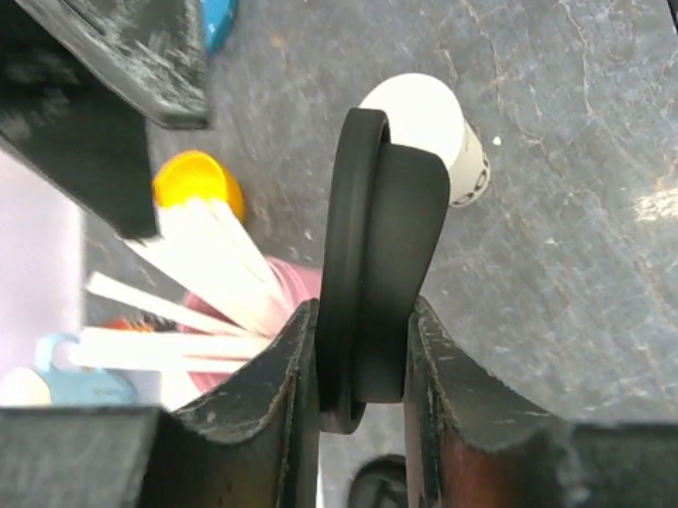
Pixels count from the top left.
Give the depth of the spot at pixel <668, 348> relative to the camera.
Answer:
37.5 cm
Which has the lower depth value, the spot at pixel <319, 54> or the spot at pixel <539, 27>?
Answer:
The spot at pixel <539, 27>
Need to know the nearer one: the spot at pixel <647, 255> or the spot at pixel <327, 451>.
Answer:
The spot at pixel <647, 255>
Depth estimate for the spot at pixel <401, 456>, please.
Answer:
46.8 cm
The spot at pixel <150, 338> is how far from the camera?
Answer:
38.8 cm
What is the Euclidean distance between the spot at pixel <150, 338> and the spot at pixel <539, 27>?
Answer:
39.8 cm
